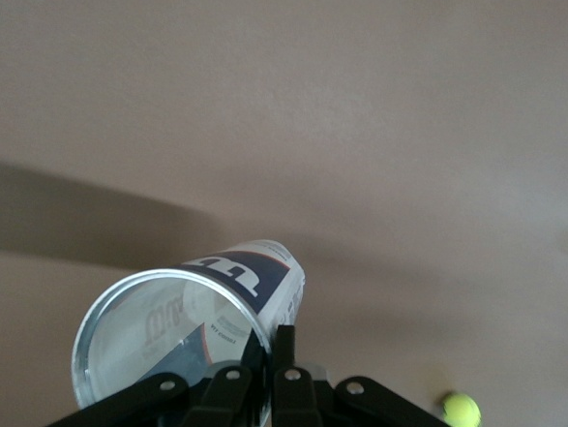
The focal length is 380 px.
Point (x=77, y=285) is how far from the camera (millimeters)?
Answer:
374 mm
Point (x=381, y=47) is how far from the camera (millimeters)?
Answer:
422 mm
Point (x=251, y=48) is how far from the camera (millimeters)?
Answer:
368 mm
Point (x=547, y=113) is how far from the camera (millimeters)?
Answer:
568 mm
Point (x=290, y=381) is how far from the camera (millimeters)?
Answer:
116 mm
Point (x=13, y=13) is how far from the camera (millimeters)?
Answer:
293 mm
